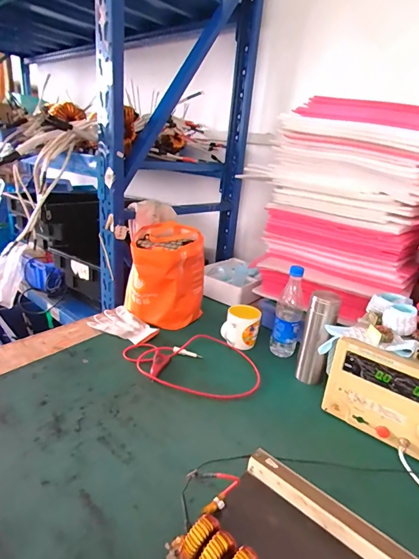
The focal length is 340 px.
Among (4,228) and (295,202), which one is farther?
(4,228)

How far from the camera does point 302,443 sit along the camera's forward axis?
0.597 metres

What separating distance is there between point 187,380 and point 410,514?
17.27 inches

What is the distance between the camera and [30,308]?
185.6 centimetres

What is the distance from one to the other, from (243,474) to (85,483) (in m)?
0.232

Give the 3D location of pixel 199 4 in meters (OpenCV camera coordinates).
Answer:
(-0.037, -1.068, 1.327)

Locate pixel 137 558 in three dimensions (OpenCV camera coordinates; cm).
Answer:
(-8.7, 33.4, 40.9)

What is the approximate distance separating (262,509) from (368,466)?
20.2 cm

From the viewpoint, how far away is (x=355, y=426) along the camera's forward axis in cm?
63.7

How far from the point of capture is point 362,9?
109.4 centimetres

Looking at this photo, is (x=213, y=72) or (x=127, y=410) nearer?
(x=127, y=410)

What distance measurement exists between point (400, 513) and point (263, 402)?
0.890 feet

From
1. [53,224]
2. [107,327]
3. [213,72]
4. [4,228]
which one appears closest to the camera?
[107,327]

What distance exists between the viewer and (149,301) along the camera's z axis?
894mm

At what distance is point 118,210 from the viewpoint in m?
0.972

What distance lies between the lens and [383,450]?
590mm

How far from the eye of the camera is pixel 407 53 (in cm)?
115.0

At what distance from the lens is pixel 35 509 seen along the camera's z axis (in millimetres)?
449

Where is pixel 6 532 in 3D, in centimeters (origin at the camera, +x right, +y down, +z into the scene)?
(-25.1, 31.2, 42.2)

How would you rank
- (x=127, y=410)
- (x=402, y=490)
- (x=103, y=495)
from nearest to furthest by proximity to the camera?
(x=103, y=495) < (x=402, y=490) < (x=127, y=410)

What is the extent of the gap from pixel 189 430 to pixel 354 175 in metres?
0.714

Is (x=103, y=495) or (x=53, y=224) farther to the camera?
(x=53, y=224)

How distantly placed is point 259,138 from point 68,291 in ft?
3.104
